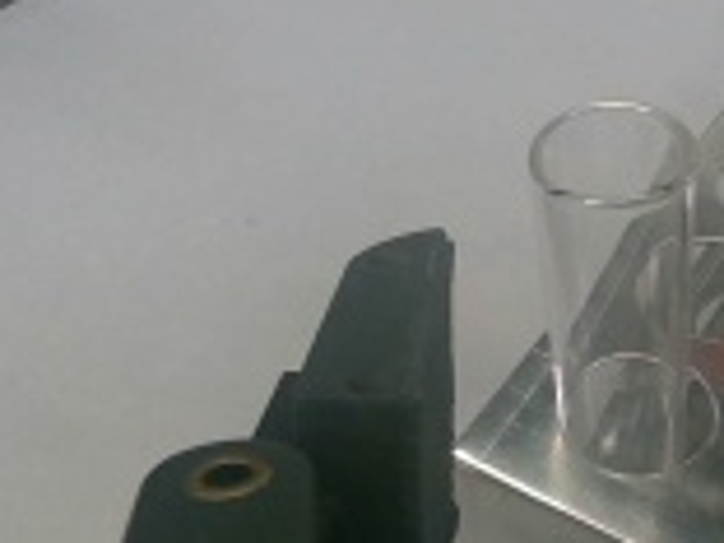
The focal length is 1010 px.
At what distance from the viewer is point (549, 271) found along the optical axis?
3.75 inches

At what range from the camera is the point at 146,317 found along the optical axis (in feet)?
0.790

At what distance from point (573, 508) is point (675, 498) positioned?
0.011 m

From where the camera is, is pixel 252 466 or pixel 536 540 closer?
pixel 252 466

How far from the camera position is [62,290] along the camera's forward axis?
25.1cm

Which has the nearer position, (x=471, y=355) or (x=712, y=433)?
(x=712, y=433)

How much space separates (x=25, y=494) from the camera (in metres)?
0.210

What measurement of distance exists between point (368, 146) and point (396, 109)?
0.017 meters

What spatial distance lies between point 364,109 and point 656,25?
0.312 feet

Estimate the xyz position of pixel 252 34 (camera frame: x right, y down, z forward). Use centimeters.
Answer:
(-3.2, -7.2, 32.5)

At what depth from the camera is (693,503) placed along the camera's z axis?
10.6cm

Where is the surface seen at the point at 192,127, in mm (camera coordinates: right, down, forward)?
(-45, -39, 292)

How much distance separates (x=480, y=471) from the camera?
114mm

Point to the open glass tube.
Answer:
[614, 290]

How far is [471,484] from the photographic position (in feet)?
0.381

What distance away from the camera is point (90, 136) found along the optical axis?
29.4 cm

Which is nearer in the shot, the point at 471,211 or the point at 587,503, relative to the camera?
the point at 587,503

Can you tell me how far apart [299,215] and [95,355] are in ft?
0.195
